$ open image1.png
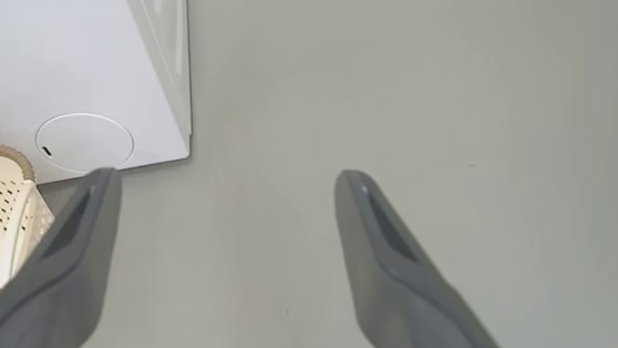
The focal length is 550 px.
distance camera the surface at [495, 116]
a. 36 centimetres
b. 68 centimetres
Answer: b. 68 centimetres
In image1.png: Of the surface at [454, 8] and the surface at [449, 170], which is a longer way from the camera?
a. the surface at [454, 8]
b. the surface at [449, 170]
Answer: a. the surface at [454, 8]
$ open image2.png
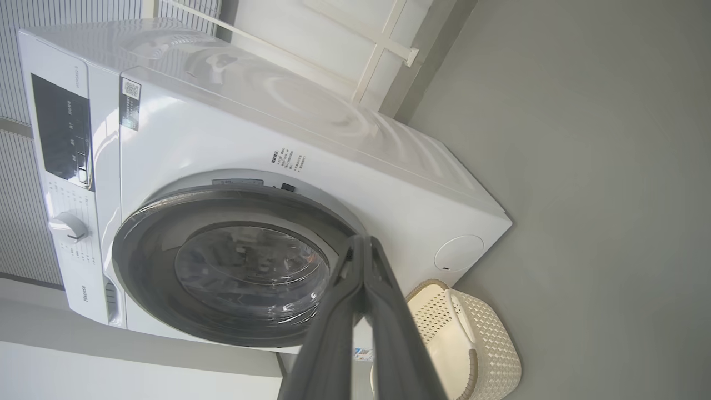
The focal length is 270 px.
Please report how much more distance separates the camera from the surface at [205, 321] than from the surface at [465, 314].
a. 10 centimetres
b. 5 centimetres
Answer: a. 10 centimetres
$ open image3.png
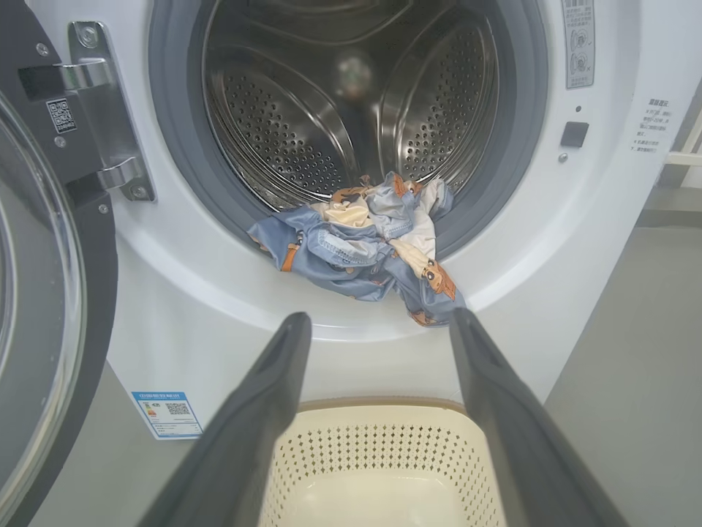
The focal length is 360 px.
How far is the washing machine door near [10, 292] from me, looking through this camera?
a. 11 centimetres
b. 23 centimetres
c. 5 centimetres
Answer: b. 23 centimetres
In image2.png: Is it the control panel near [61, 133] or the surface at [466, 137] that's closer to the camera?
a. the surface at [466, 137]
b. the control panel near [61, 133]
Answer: b. the control panel near [61, 133]
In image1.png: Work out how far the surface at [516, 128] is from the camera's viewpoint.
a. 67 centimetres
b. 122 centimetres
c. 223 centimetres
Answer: a. 67 centimetres
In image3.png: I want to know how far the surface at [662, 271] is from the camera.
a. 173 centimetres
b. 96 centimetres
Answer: b. 96 centimetres
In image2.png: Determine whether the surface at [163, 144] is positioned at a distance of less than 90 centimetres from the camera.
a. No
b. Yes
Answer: b. Yes
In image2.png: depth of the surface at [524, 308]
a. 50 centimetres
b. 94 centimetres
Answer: a. 50 centimetres
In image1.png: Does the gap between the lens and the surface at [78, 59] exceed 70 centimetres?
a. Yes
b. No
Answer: b. No
